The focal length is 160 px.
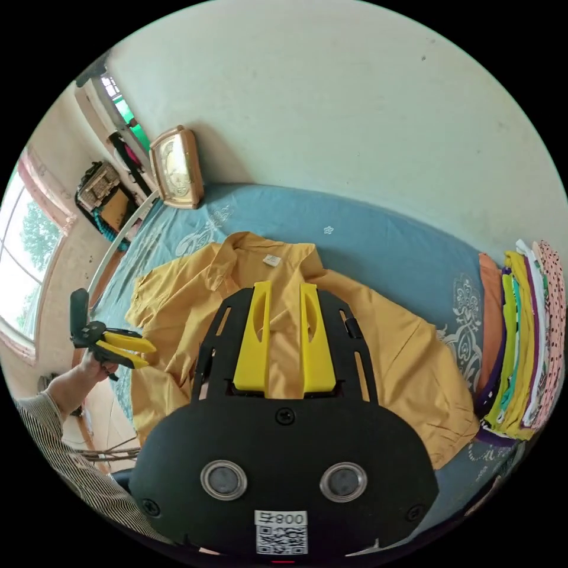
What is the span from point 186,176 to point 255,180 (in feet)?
0.932

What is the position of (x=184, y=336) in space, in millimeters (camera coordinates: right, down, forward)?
(-233, 109, 331)

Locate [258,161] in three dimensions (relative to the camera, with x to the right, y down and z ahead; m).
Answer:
(-0.093, -0.433, 0.459)

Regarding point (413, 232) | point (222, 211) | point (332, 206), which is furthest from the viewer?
point (222, 211)

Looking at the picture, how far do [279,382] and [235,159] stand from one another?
0.696m

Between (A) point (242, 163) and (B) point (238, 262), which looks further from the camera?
(A) point (242, 163)

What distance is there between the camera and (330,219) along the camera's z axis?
1.330 feet

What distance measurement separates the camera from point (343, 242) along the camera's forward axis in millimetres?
371

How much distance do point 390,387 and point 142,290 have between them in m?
0.782

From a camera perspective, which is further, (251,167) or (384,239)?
(251,167)

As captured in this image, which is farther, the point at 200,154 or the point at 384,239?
the point at 200,154

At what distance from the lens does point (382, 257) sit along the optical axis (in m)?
0.334

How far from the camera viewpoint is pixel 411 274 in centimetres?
30.4

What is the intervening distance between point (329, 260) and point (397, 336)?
211 mm

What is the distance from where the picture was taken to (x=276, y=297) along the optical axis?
33.6 centimetres

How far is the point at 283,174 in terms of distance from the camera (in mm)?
472

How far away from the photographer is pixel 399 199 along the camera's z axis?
1.138ft

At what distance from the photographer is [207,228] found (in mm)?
520

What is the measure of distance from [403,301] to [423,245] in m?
0.170

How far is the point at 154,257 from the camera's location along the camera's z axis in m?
0.550

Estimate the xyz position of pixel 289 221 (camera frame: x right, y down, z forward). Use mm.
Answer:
(10, -186, 434)

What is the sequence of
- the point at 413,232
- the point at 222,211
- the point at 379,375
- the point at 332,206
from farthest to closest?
the point at 222,211 > the point at 332,206 > the point at 413,232 > the point at 379,375

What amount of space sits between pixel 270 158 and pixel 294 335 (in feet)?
1.722
